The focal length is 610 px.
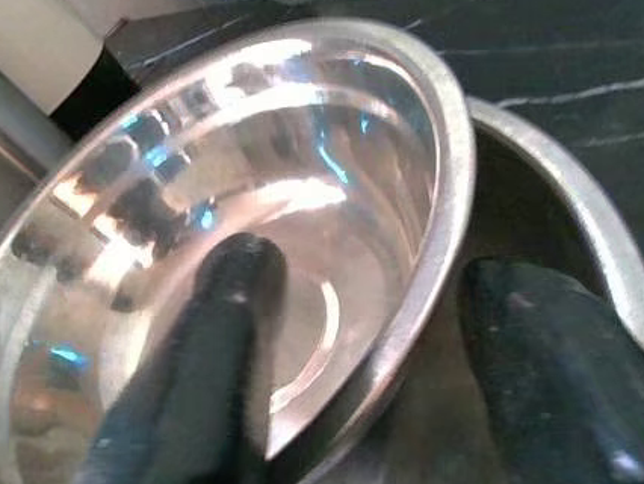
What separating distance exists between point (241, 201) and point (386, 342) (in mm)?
100

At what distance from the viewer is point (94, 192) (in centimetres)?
18.8

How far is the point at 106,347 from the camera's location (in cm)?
17.8

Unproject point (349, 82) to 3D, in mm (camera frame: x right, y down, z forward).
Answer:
(7, -39, 147)

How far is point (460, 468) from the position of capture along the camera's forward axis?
0.122 meters

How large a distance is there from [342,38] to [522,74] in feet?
0.264

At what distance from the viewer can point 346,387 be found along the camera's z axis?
0.086 m

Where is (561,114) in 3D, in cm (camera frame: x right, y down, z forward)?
(6.9, -3.7, 17.5)

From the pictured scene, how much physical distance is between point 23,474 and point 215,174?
94 millimetres

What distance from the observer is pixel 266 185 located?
175 mm

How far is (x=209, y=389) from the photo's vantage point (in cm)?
6.5

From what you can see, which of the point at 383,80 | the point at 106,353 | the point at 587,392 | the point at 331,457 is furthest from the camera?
the point at 106,353

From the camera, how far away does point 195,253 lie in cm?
18.1

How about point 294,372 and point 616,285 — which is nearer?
point 616,285

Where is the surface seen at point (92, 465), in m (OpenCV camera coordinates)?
(-0.023, 0.023, 0.060)

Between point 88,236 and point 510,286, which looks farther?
point 88,236

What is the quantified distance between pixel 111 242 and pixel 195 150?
0.132 ft

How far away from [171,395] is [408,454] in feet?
0.259

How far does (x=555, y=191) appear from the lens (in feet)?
0.387

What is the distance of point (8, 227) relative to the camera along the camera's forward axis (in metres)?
0.185

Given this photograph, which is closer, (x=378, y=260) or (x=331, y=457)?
(x=331, y=457)

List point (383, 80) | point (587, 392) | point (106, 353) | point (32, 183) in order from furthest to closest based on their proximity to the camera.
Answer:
point (32, 183)
point (106, 353)
point (383, 80)
point (587, 392)
